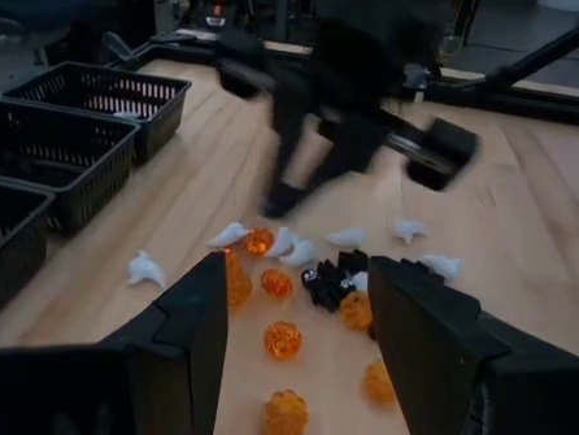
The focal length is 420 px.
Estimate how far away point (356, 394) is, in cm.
23.3
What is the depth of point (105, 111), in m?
0.480
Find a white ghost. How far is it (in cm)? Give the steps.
Pixel: (143, 270)
Endpoints: (129, 267), (161, 271)
Span in pixels = sqrt((161 - 129)^2 + (271 - 267)^2) = 32 px
True span: about 2.3 cm
Depth = focal length * true span / span in pixels = 420 * 2.3 / 32 = 30.2 cm
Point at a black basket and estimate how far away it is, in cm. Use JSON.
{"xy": [42, 148], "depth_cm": 39.9}
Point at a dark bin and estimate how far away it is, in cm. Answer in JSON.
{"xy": [100, 91], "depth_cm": 47.5}
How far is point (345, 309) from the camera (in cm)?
27.2
